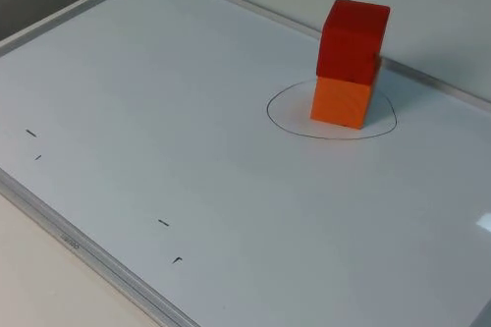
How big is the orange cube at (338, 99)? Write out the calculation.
True size ≈ 5.0 cm
Edge pixels: (314, 95), (368, 105)
Size in the image = √((368 - 314)² + (105 - 95)²) = 55 px
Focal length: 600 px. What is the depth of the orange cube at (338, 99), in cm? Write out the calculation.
Depth = focal length · true size / size in the image = 600 · 5.0 / 55 = 54.5 cm
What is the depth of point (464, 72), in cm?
63.4
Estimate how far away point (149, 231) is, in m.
0.511
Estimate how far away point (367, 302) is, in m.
0.455
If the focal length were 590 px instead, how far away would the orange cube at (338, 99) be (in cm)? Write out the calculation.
Depth = focal length · true size / size in the image = 590 · 5.0 / 55 = 53.6 cm
